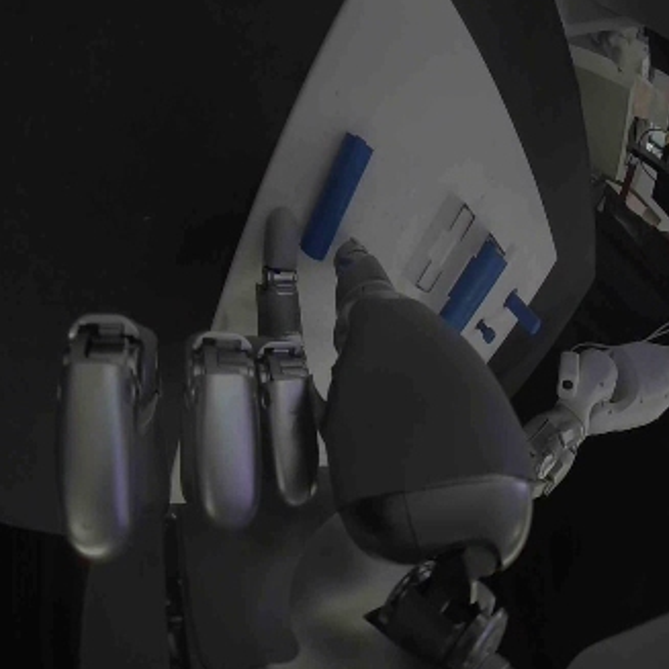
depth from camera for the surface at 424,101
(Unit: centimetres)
12 cm, roughly.
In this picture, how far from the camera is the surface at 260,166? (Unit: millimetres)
It's 108 mm away.
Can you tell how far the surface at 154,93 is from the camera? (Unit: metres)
Estimated at 0.07 m.
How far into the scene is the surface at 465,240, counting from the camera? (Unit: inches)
Its depth is about 7 in.
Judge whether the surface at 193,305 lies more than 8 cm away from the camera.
yes
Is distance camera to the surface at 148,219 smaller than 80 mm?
no
